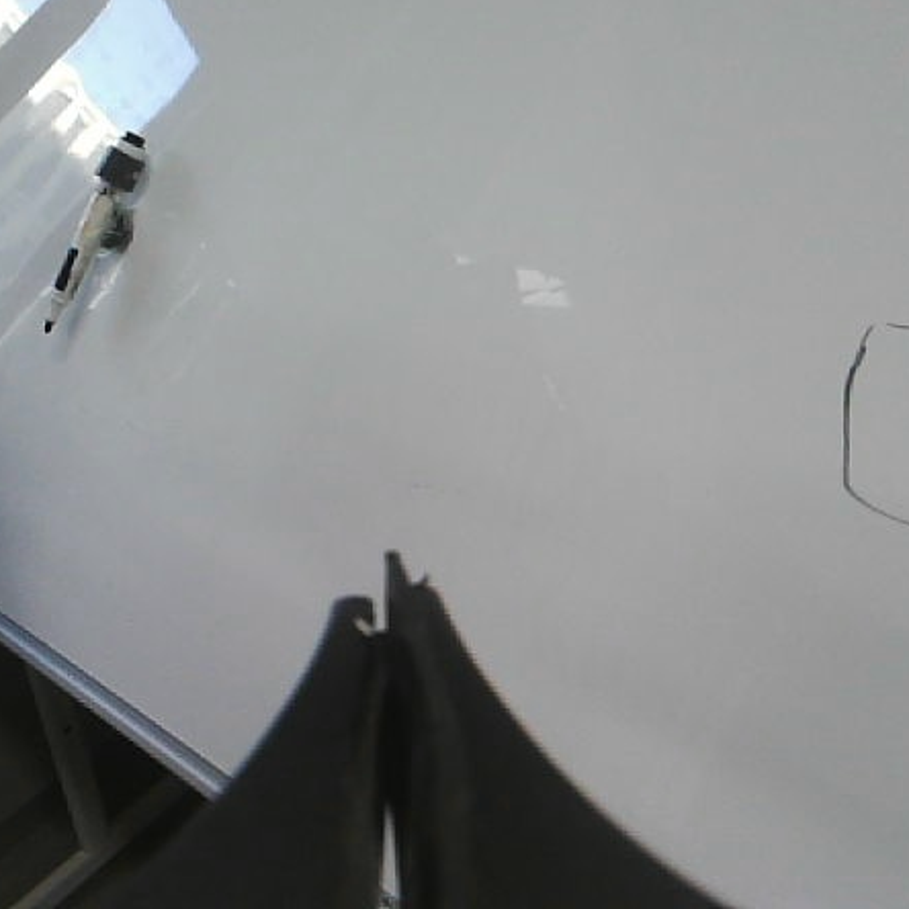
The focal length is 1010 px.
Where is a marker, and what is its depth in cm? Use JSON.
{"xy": [121, 177], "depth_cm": 62.8}
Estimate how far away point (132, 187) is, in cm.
63.6
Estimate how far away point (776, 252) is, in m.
0.410
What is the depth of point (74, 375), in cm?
66.4
